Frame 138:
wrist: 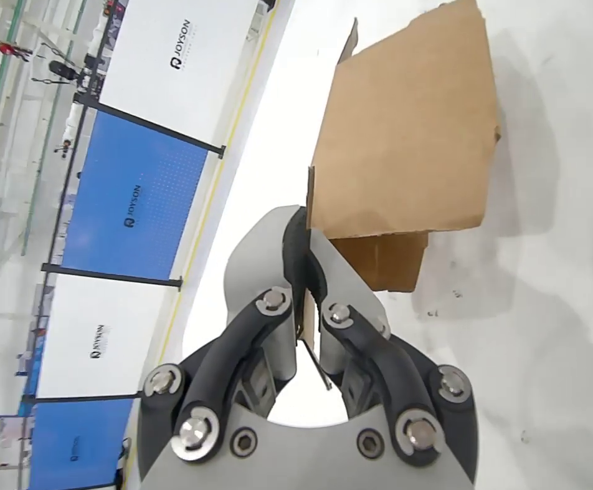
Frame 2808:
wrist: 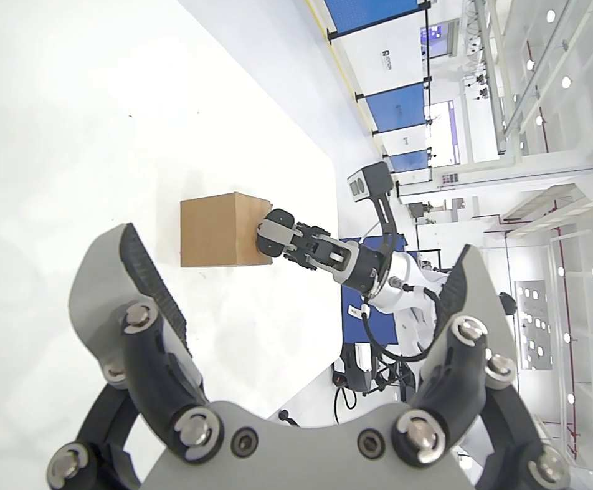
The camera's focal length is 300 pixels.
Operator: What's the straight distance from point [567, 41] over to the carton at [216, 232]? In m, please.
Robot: 6.40 m
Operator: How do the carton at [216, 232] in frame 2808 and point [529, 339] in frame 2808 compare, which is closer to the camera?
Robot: The carton at [216, 232] in frame 2808
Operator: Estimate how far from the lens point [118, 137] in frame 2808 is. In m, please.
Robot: 0.29 m
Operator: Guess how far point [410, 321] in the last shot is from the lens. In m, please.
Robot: 0.36 m
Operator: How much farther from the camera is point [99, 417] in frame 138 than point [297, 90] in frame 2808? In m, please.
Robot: 0.78 m
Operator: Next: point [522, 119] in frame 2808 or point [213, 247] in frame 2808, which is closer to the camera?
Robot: Point [213, 247] in frame 2808
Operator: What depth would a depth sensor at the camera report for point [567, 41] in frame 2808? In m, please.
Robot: 4.00 m
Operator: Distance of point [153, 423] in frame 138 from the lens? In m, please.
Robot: 0.07 m
